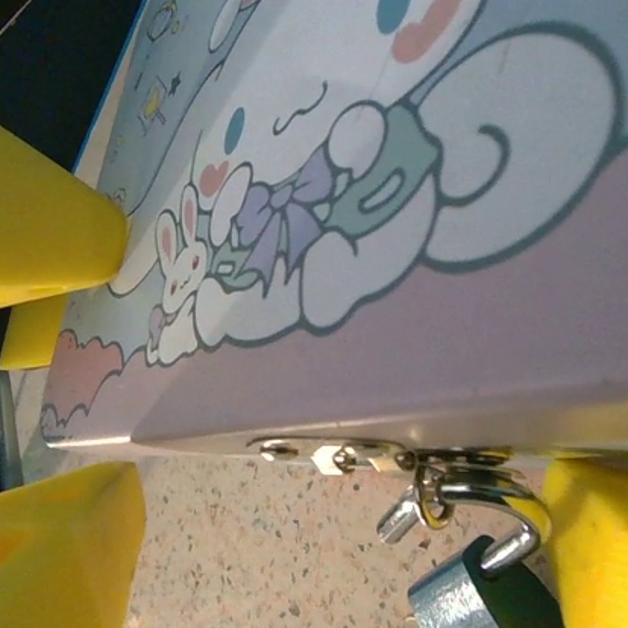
Query: Lining up with the lavender cartoon tin box near 572,204 — what's the left/right and up/down move for the gripper? Roughly is fine.
Result: right: 1 cm and up: 6 cm
Query: Please report the distance between the fingertips and the padlock near 478,593. Roughly is fine.
Result: 3 cm
